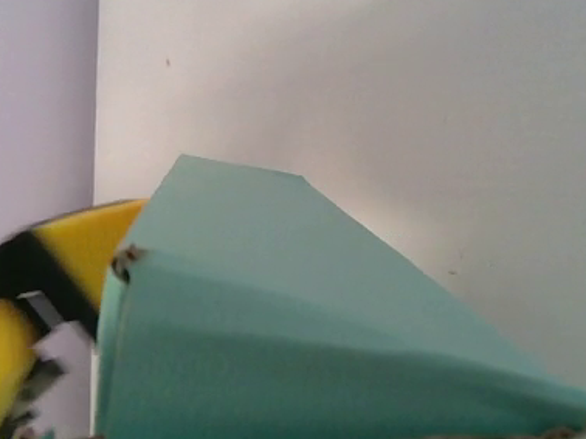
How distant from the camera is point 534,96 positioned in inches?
7.16

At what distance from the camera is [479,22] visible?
20.0 cm

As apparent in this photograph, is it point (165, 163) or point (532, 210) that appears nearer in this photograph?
point (532, 210)

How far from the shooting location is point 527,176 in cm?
18.3

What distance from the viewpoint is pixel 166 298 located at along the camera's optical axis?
5.5 cm

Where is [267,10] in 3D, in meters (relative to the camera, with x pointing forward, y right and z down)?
(0.329, -0.014, -0.112)

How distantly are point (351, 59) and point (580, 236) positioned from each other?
130 millimetres

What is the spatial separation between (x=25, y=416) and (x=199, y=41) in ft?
0.886

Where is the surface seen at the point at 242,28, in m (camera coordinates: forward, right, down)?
(0.355, -0.029, -0.110)

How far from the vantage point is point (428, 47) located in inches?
8.70

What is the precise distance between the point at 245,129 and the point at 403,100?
136 millimetres

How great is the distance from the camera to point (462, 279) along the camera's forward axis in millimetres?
204

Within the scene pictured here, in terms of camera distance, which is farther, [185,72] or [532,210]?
[185,72]

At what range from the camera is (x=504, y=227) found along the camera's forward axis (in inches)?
7.48

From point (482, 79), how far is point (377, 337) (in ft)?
0.538

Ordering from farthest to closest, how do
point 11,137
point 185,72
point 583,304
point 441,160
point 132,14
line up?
point 11,137 > point 132,14 > point 185,72 > point 441,160 > point 583,304

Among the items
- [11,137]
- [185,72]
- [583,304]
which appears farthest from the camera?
[11,137]

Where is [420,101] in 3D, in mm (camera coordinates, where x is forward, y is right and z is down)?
(224, 47, -43)

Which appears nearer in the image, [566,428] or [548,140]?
[566,428]

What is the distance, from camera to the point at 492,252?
19.4 cm

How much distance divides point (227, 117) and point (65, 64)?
41.1 cm

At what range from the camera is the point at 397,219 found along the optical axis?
0.234m
